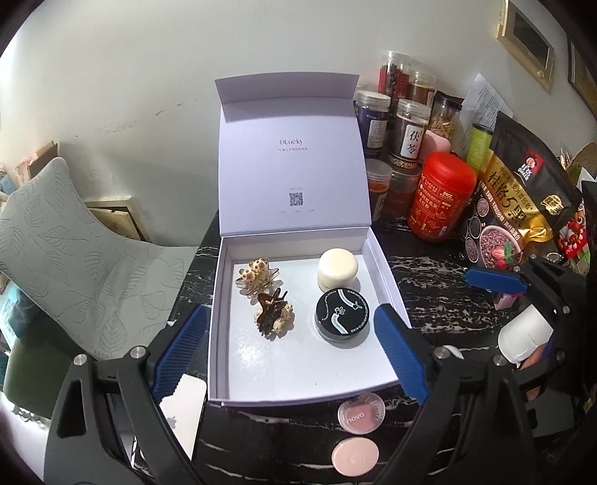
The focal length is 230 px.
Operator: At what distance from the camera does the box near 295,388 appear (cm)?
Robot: That's 23 centimetres.
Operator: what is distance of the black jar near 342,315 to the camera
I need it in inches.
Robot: Looks like 10 inches.
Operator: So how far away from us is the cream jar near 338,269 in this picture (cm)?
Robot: Around 29 centimetres.
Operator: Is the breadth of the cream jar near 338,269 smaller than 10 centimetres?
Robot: yes
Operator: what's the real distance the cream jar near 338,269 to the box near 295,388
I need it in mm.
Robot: 160 millimetres
